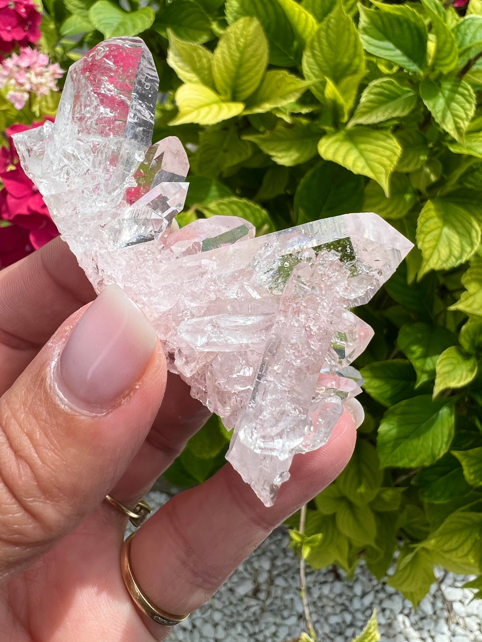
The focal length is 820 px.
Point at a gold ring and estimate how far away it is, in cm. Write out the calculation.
Position in the image: (139, 593)
Opposite edges: (121, 548), (166, 626)
Span in pixels = √((166 - 121)² + (626 - 548)²) = 90 px
True span ≈ 1.5 cm
Depth = focal length · true span / span in pixels = 820 · 1.5 / 90 = 13.7 cm
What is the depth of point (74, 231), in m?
0.12
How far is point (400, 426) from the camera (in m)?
0.14
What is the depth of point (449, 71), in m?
0.13
